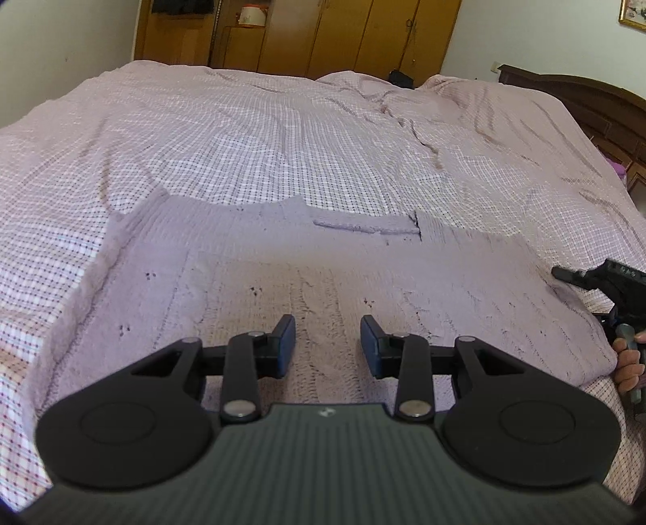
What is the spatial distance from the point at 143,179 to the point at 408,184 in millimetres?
365

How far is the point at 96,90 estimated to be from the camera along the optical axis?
56.8cm

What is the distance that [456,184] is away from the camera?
1.649 feet

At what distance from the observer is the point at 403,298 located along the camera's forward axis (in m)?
0.210

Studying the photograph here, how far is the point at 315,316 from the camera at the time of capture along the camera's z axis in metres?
0.175

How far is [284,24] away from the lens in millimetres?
2043

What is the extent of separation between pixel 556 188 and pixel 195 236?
77.4 centimetres

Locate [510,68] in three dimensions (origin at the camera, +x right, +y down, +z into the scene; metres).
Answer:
(1.340, -1.344, 1.586)

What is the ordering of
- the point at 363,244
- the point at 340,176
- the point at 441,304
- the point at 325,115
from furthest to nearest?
1. the point at 325,115
2. the point at 340,176
3. the point at 363,244
4. the point at 441,304

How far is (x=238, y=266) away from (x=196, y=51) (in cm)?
333.9

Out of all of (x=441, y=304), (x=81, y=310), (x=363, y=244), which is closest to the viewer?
(x=81, y=310)

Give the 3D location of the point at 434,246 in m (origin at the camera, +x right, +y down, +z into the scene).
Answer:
(0.105, -0.005, 0.282)

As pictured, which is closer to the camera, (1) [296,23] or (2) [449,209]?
(2) [449,209]

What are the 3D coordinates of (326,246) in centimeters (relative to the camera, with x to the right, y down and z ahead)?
(-0.1, -0.4, 23.6)

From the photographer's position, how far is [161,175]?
0.988ft

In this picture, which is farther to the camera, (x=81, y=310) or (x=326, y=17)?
(x=326, y=17)

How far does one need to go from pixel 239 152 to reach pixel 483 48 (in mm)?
2690

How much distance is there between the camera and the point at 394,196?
1.289ft

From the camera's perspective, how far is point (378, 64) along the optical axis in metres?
2.440

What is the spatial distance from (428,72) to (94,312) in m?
3.288

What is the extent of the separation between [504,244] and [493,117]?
100.7 cm

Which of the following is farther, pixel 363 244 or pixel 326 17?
pixel 326 17

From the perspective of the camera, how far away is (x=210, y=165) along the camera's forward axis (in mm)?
343
